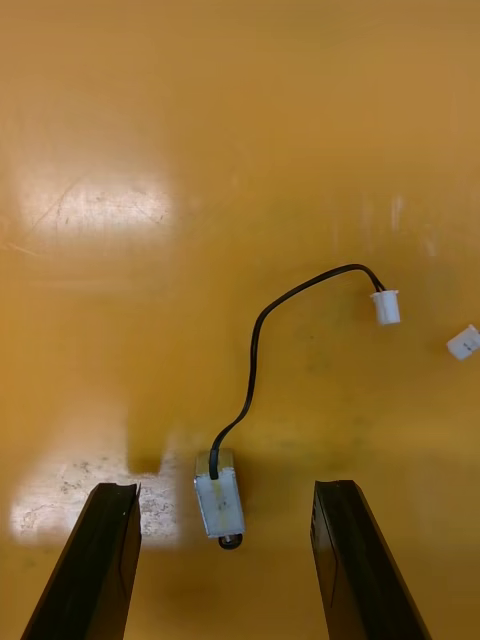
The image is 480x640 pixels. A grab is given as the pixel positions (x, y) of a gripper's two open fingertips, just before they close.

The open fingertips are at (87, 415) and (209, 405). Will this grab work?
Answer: No

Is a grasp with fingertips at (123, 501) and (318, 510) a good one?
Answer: Yes

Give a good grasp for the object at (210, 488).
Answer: [[161, 490], [278, 475]]

